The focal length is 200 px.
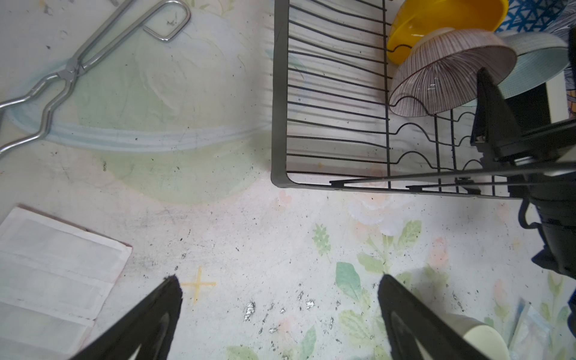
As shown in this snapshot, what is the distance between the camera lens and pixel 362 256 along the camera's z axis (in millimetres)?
259

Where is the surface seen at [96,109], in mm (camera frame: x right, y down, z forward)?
(-167, -54, 182)

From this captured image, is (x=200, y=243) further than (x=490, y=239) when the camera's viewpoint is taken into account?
No

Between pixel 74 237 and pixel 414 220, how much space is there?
0.38 m

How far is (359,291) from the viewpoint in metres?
0.25

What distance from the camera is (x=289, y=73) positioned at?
245 millimetres

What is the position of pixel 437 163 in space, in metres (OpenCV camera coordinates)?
(0.240, -0.015, 0.311)

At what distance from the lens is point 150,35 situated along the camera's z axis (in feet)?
0.66

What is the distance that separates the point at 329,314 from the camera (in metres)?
0.24

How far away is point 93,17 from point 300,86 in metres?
0.21

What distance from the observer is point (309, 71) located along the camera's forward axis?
25.4cm

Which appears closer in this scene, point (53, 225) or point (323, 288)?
point (53, 225)

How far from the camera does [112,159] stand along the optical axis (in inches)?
7.18

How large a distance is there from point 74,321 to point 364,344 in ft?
0.97

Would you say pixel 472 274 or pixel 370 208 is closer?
pixel 370 208

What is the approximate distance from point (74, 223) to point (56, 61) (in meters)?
0.13

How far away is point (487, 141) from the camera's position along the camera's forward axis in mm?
196
